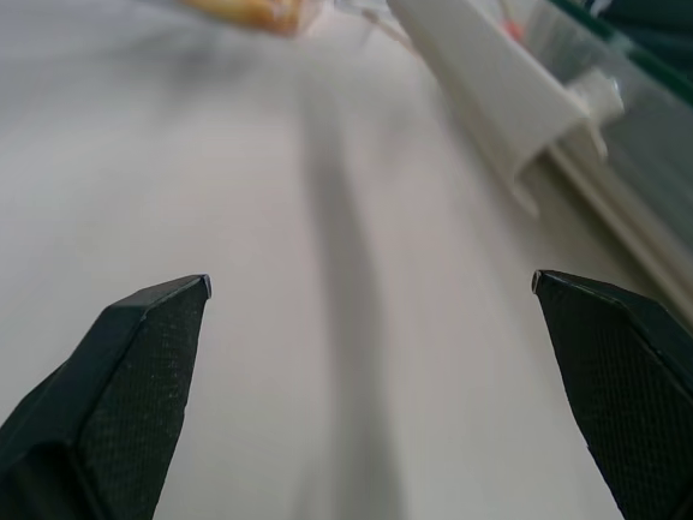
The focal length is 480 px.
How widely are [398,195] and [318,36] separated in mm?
221

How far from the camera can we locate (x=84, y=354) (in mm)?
66

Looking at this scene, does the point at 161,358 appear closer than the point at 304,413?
Yes

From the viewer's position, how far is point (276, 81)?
0.329 meters

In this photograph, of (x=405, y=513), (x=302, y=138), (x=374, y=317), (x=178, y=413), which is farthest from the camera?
(x=302, y=138)

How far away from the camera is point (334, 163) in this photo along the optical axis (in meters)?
0.268

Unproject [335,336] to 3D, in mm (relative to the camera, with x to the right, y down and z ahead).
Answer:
(-4, 29, 183)

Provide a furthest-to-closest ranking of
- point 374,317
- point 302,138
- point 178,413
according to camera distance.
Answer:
point 302,138 → point 374,317 → point 178,413

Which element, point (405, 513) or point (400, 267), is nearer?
point (405, 513)

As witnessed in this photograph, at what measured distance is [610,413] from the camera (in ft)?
0.244

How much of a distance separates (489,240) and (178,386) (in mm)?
193

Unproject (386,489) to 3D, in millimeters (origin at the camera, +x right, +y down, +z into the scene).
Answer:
(12, 71, 146)

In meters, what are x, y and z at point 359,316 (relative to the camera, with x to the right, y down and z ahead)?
(0.005, 0.023, 0.192)

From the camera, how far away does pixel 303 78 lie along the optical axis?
1.118 ft

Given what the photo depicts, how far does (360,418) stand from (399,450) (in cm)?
1.6

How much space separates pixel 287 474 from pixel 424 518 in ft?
0.141

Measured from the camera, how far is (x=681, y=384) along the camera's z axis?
0.198 ft

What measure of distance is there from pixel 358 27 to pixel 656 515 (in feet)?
1.506

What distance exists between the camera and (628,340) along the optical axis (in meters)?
0.070

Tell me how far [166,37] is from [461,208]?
0.249 m

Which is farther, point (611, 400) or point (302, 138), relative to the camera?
point (302, 138)

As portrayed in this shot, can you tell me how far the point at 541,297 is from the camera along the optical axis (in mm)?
101

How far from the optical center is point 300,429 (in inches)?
6.04
